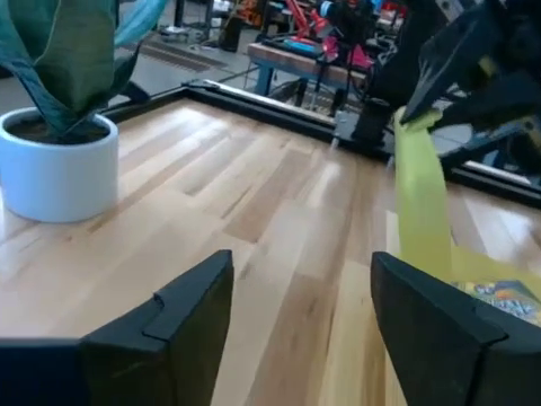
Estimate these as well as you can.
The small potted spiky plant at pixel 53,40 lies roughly 9.3 inches from the fingertips.
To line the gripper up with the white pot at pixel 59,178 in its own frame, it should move 7.5 inches to the left and 1.0 inches down.
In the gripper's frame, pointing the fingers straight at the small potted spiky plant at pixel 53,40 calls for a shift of 6.1 inches to the left and 3.0 inches up.
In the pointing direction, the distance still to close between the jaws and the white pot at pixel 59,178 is 7.6 inches.
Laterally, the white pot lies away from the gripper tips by 7.5 inches to the left.
